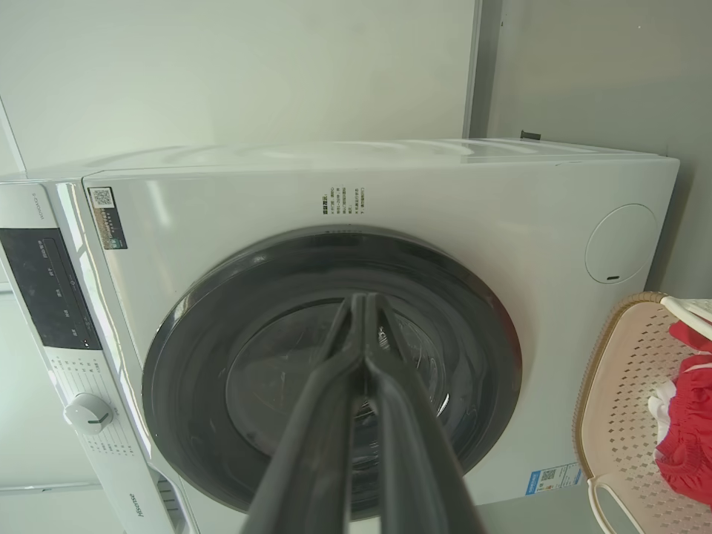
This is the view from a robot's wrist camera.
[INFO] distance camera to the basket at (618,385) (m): 0.447
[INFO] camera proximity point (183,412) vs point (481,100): point (183,412)
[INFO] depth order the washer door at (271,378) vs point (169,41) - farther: point (169,41)
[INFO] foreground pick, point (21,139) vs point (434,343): point (434,343)
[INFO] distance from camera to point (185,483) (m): 0.549
